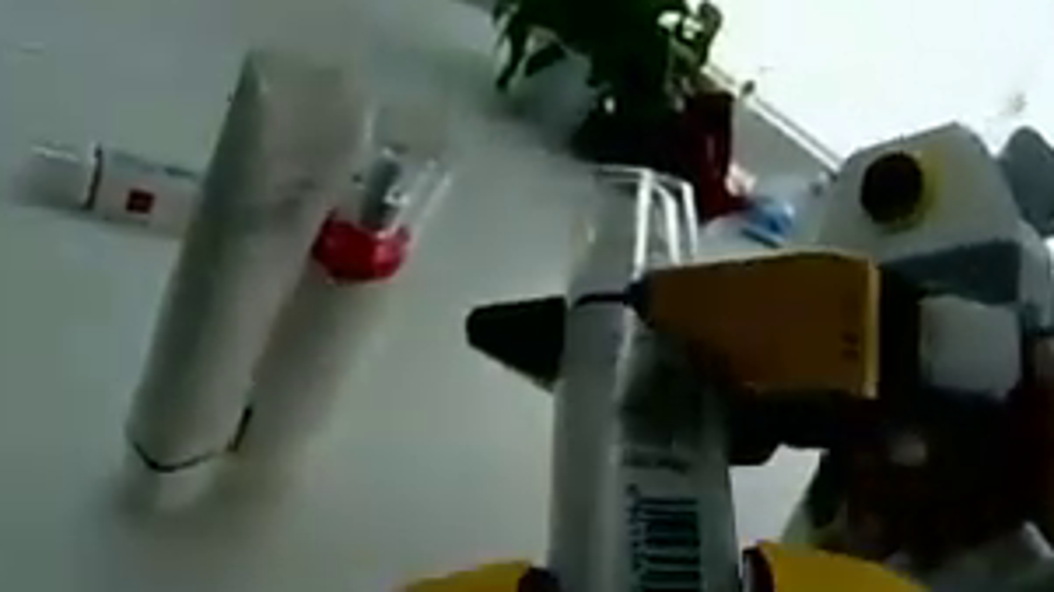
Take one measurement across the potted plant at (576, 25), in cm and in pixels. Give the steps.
Actual size ≈ 32.9 cm
Edges: (496, 16), (712, 41)
Apparent size = sqrt((712 - 496)^2 + (41 - 16)^2) = 217 px
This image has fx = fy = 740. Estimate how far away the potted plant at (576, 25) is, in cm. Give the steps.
Depth = focal length * actual size / apparent size = 740 * 32.9 / 217 = 112.2 cm
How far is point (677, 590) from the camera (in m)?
0.095
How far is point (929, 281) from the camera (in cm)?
21.2
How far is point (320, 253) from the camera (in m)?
0.228
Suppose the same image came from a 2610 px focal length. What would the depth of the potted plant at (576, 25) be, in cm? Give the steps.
Depth = focal length * actual size / apparent size = 2610 * 32.9 / 217 = 395.7 cm
